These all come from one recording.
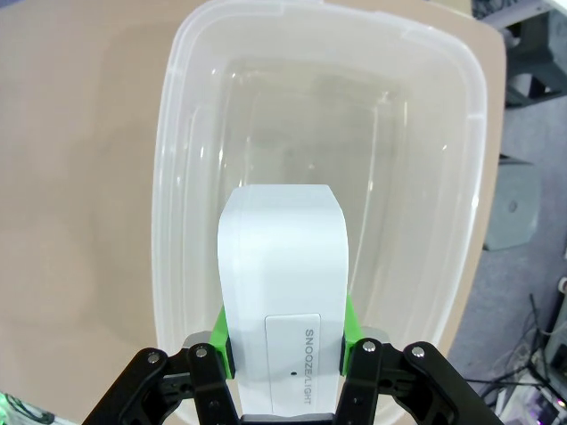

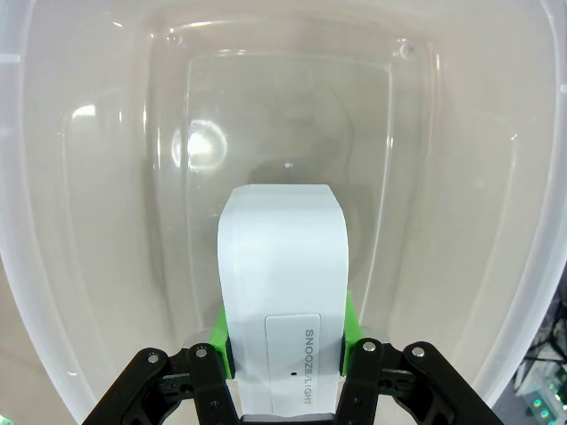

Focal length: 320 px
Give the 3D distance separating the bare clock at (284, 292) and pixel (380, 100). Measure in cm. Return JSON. {"answer_cm": 12.2}
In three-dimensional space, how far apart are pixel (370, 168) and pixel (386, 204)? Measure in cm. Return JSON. {"answer_cm": 2.5}
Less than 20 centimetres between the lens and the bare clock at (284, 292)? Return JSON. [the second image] {"answer": true}
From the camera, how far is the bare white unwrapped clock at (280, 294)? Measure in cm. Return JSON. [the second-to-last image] {"answer_cm": 10.6}
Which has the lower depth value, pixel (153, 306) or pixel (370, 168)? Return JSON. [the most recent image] {"answer": "pixel (370, 168)"}
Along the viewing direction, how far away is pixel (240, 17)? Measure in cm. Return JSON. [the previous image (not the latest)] {"answer_cm": 17.3}
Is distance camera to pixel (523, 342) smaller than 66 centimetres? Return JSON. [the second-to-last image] {"answer": false}
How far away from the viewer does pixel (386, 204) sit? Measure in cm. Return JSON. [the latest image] {"answer_cm": 19.0}
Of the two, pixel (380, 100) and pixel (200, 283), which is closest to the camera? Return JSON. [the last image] {"answer": "pixel (380, 100)"}
